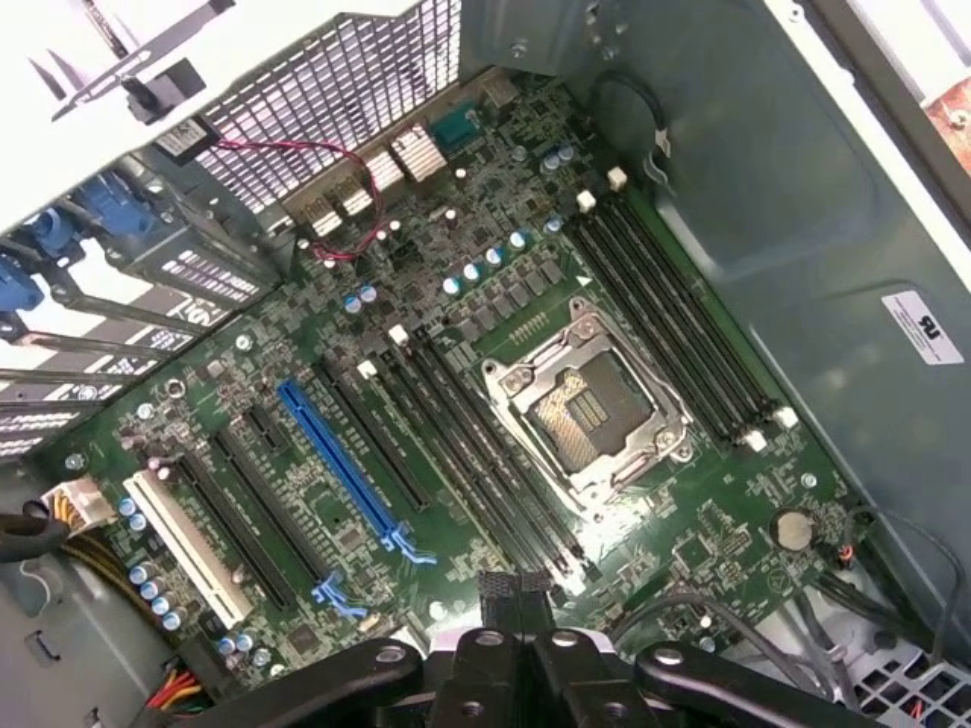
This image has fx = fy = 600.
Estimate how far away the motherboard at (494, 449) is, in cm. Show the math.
True size ≈ 30.8 cm
Edges: (225, 658), (706, 286)
Apparent size = sqrt((706 - 225)^2 + (658 - 286)^2) = 608 px
Distance from the camera = focal length * true size / apparent size = 600 * 30.8 / 608 = 30.4 cm
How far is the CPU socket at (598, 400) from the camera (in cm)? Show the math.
True size ≈ 7.6 cm
Edges: (534, 455), (645, 360)
Apparent size = sqrt((645 - 534)^2 + (455 - 360)^2) = 146 px
Distance from the camera = focal length * true size / apparent size = 600 * 7.6 / 146 = 31.2 cm
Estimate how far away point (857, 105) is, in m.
0.17
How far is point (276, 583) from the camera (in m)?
0.29
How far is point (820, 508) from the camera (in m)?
0.32
